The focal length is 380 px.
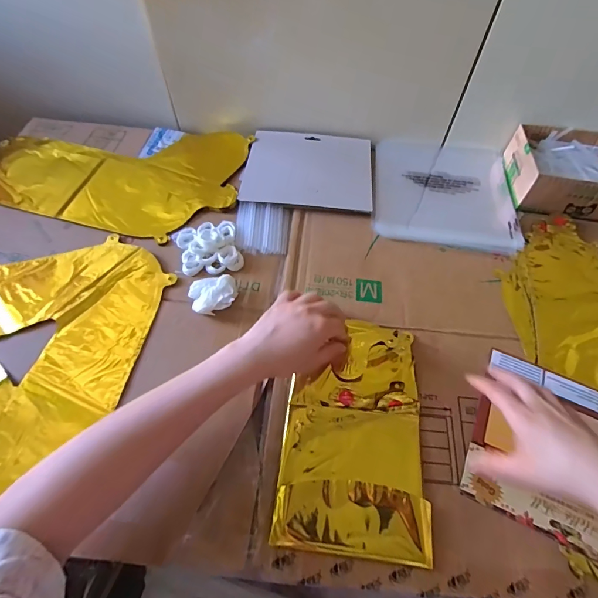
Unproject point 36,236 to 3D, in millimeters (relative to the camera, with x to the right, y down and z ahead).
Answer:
(-348, -87, 521)

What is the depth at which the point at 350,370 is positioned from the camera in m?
0.435

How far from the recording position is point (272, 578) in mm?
362

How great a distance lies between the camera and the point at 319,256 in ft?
1.696

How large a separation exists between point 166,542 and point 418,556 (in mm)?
226

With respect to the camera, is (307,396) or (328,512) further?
(307,396)

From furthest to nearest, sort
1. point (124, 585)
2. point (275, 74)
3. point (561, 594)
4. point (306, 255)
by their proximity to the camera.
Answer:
point (124, 585), point (275, 74), point (306, 255), point (561, 594)

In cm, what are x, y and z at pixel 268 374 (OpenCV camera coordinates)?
(-2.8, 6.9, 37.6)

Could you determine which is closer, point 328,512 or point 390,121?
point 328,512

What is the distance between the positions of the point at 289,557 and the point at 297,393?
143 millimetres

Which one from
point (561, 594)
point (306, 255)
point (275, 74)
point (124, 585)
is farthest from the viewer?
point (124, 585)

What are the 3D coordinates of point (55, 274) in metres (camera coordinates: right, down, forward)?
(-0.300, -0.034, 0.489)

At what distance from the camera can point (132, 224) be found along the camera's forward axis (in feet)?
1.746

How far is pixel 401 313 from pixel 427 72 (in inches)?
16.39

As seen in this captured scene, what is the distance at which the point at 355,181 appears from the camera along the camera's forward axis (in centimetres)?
57.0

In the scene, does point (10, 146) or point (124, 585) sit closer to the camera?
point (10, 146)

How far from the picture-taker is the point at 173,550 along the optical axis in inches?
14.60

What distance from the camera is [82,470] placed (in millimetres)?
315

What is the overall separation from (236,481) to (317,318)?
0.176m

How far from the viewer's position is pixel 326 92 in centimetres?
62.6

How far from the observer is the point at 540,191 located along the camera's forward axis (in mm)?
530

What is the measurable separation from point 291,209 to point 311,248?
0.251ft

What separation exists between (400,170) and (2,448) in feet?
2.003
